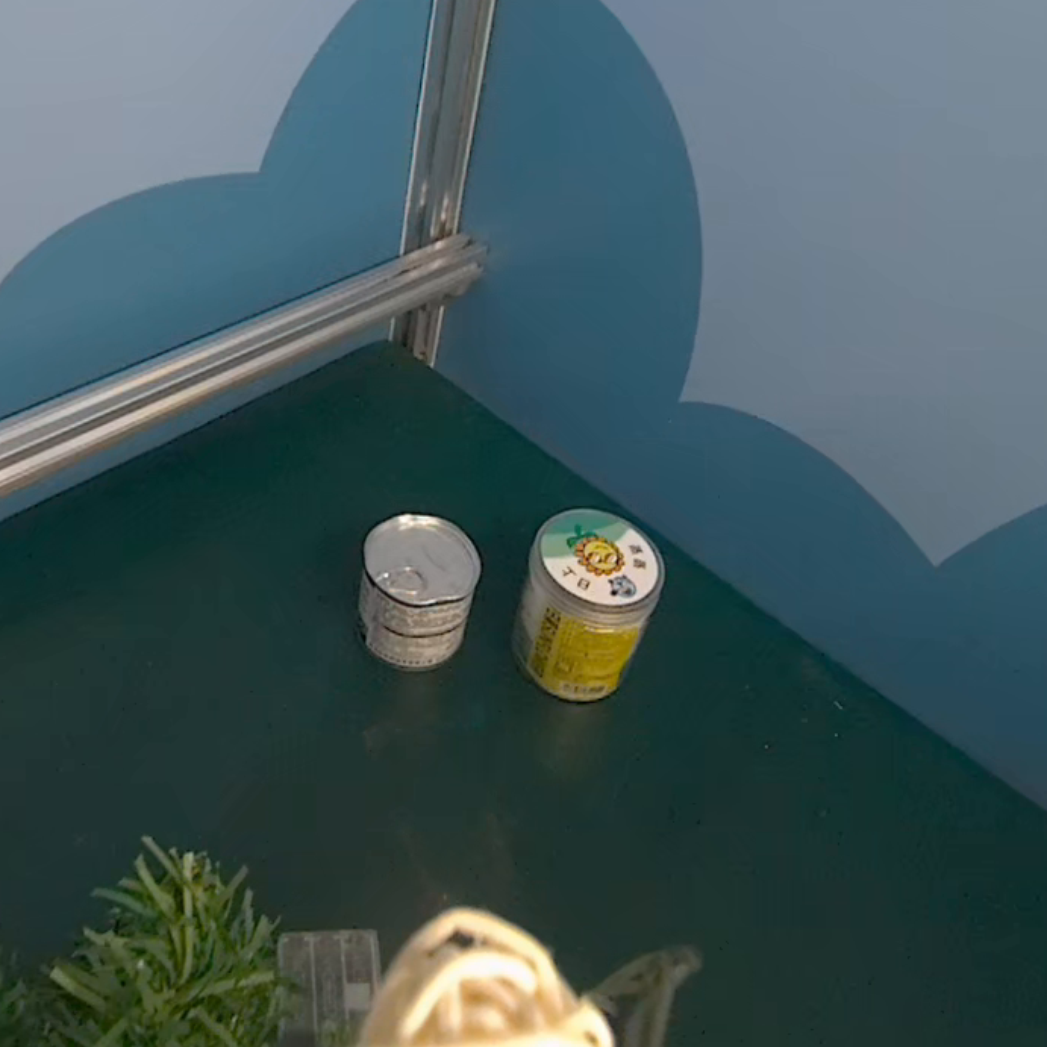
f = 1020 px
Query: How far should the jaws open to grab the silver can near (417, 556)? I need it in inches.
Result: 2.7 in.
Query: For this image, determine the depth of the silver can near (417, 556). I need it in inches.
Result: 25.0 in.
